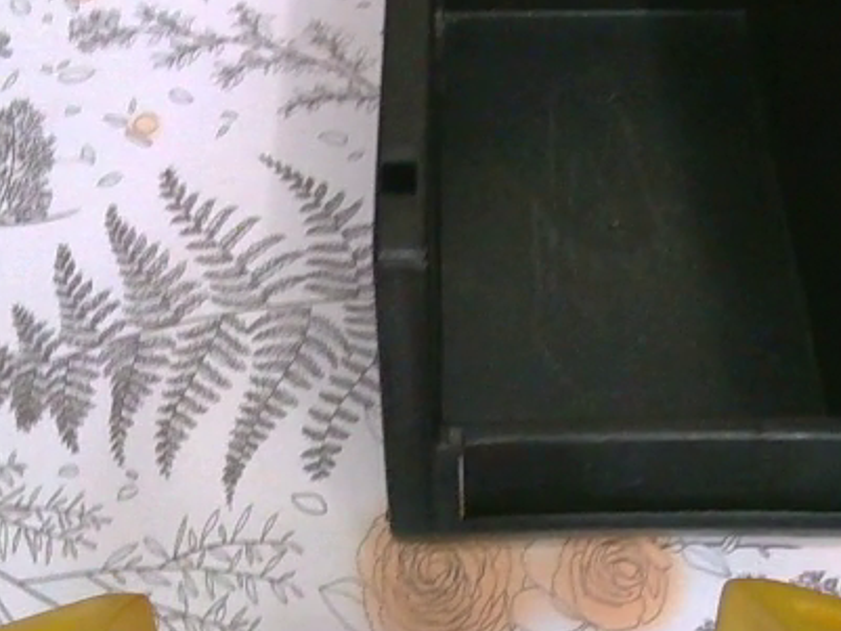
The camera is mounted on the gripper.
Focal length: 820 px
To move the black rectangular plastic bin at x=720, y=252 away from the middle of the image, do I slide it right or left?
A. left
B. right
B.
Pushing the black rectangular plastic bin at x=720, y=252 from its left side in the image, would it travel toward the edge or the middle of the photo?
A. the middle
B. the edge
B.
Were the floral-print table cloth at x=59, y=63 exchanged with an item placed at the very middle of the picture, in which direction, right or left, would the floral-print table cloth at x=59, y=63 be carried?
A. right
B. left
A.
